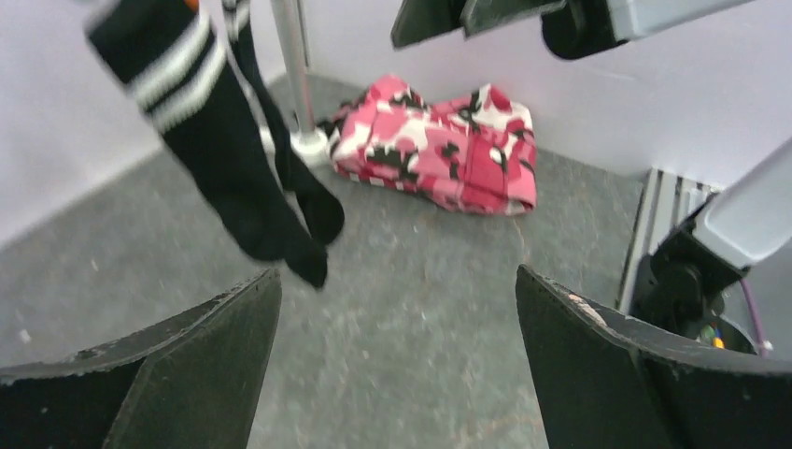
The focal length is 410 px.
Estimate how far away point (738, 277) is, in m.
0.352
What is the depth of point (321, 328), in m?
0.452
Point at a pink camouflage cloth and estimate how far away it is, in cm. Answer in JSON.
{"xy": [446, 152], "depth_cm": 57.8}
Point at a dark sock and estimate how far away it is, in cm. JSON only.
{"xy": [161, 50], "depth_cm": 19.8}
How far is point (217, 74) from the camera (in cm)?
22.6
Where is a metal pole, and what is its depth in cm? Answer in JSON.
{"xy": [295, 65], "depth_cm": 53.4}
